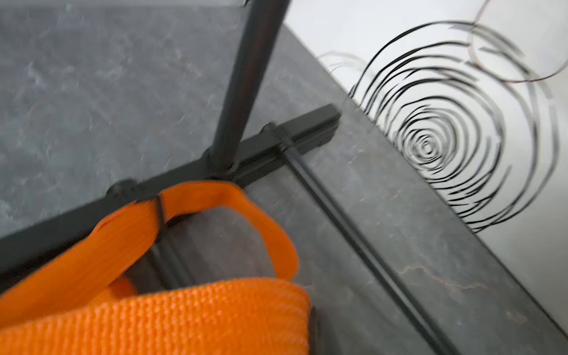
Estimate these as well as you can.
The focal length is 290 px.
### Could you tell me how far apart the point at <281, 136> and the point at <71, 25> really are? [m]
0.271

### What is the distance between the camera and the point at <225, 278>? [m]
0.260

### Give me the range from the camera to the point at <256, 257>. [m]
0.279

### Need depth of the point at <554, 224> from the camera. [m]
0.379

